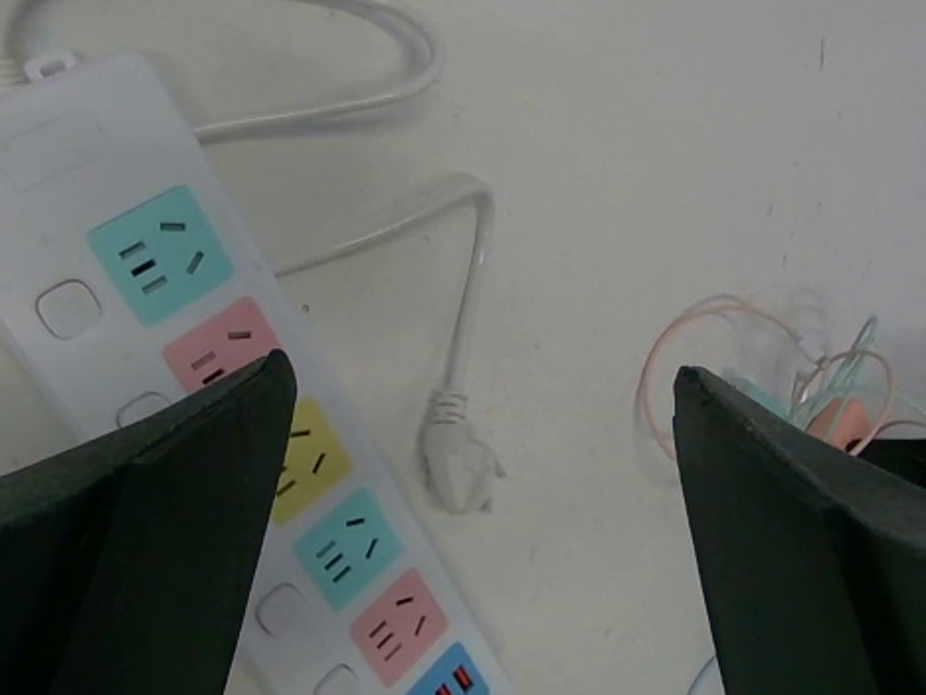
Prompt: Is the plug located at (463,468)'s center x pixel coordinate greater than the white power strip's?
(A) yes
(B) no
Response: A

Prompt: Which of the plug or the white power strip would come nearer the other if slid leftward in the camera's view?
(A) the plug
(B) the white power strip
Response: A

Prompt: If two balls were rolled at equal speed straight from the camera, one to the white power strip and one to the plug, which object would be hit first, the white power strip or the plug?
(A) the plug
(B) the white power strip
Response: B

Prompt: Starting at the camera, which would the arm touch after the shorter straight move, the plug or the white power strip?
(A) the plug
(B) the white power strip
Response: B

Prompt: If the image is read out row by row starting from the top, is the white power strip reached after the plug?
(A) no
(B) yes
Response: A

